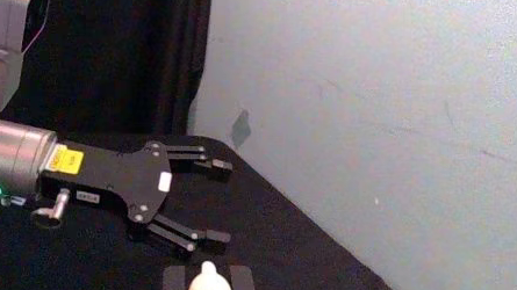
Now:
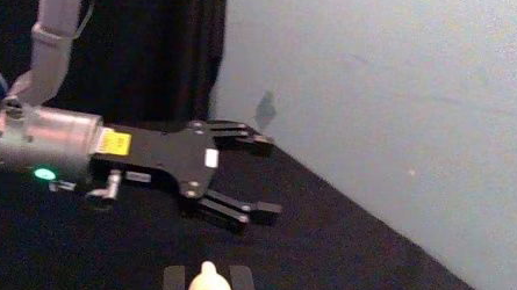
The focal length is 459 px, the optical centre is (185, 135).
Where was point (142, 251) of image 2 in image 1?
[97, 269]
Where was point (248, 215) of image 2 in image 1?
[195, 243]
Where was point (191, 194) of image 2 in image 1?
[138, 218]
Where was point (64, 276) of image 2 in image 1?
out of view
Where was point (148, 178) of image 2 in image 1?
[97, 198]
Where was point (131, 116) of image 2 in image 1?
[108, 127]
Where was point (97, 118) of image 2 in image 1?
[49, 134]
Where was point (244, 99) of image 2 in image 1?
[221, 116]
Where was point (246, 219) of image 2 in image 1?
[193, 248]
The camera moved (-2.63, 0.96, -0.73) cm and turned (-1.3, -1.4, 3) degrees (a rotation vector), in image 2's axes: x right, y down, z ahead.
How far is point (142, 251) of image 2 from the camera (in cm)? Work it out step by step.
Match in image 1: (97, 269)
Lens distortion: small
Corrected for the turn = (97, 269) rotated by (1.3, 1.4, -3) degrees = (116, 261)
Shift in x = 116 - 142 = -26 px
Pixels from centre = 116 - 185 = -69 px
Depth = (focal length * move right - pixels from centre * move ahead) / shift = (459 * (-2.63) - (-69) * (-0.73)) / (-26) = (-1207.17 - 50.37) / (-26) = -1257.54 / (-26) = 48.4 cm
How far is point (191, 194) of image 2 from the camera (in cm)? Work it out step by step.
Match in image 1: (138, 218)
Lens distortion: small
Corrected for the turn = (138, 218) rotated by (1.3, 1.4, -3) degrees = (154, 209)
Shift in x = 154 - 191 = -37 px
Pixels from centre = 154 - 185 = -31 px
Depth = (focal length * move right - pixels from centre * move ahead) / shift = (459 * (-2.63) - (-31) * (-0.73)) / (-37) = (-1207.17 - 22.63) / (-37) = -1229.8 / (-37) = 33.2 cm
